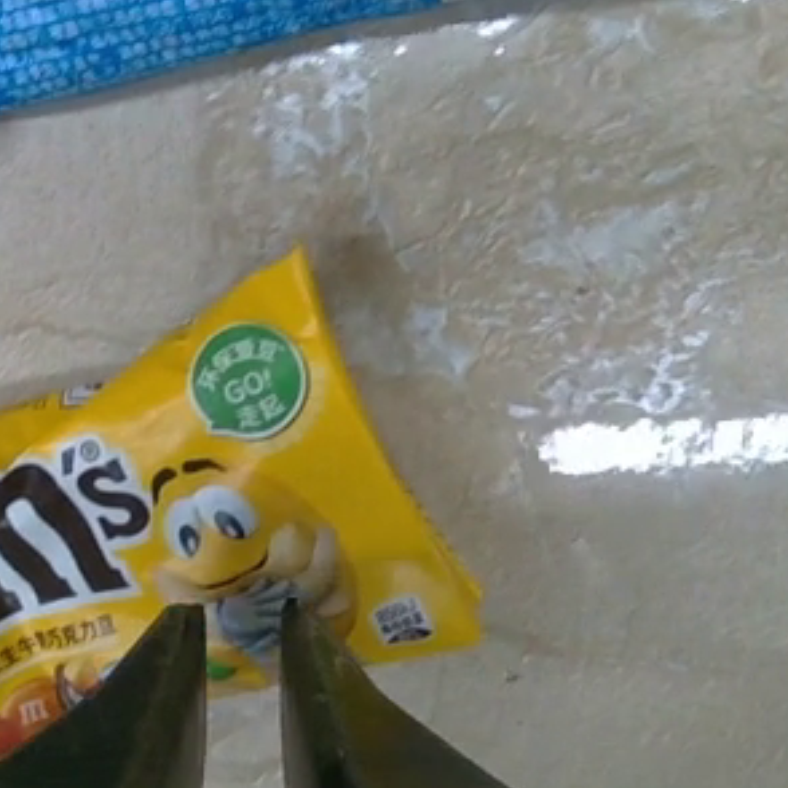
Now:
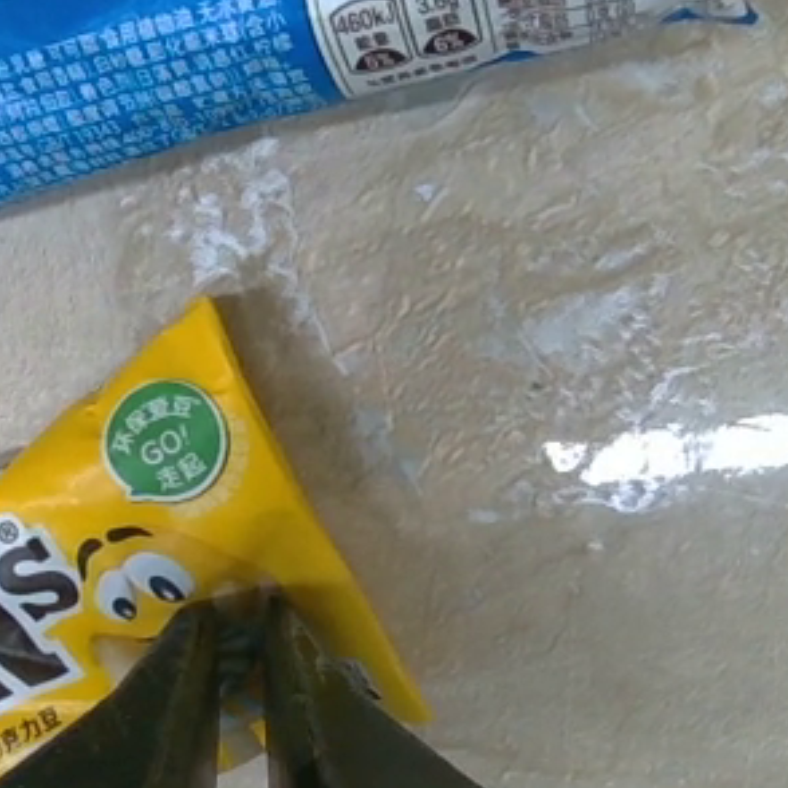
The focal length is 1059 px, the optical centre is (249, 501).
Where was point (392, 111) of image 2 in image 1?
[471, 22]
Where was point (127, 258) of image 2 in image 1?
[209, 151]
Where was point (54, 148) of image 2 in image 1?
[167, 32]
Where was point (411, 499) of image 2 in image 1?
[458, 393]
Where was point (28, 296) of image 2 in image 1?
[111, 182]
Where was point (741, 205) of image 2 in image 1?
[779, 130]
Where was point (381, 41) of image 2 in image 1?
out of view
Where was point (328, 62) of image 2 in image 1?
out of view
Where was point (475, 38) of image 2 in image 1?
out of view
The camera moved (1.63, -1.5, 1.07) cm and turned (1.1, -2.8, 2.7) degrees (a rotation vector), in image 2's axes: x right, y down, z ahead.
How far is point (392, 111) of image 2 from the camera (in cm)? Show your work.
Same point in image 1: (471, 22)
Lens distortion: small
With the camera's turn undone = (471, 22) rotated by (-1.1, 2.8, -2.7) degrees = (501, 30)
Disparity in x = 501 - 392 = 109 px
Pixels from centre = 501 - 249 = 252 px
Depth = (focal length · move right - pixels from centre · move ahead) / disparity = (1059 · 1.63 - 252 · 1.07) / 109 = (1726.17 - 269.64) / 109 = 1456.53 / 109 = 13.4 cm
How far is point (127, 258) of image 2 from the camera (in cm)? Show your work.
Same point in image 1: (209, 151)
Lens distortion: small
With the camera's turn undone = (209, 151) rotated by (-1.1, 2.8, -2.7) degrees = (245, 175)
Disparity in x = 245 - 127 = 118 px
Pixels from centre = 245 - 249 = -4 px
Depth = (focal length · move right - pixels from centre · move ahead) / disparity = (1059 · 1.63 - (-4) · 1.07) / 118 = (1726.17 - (-4.28)) / 118 = 1730.45 / 118 = 14.7 cm
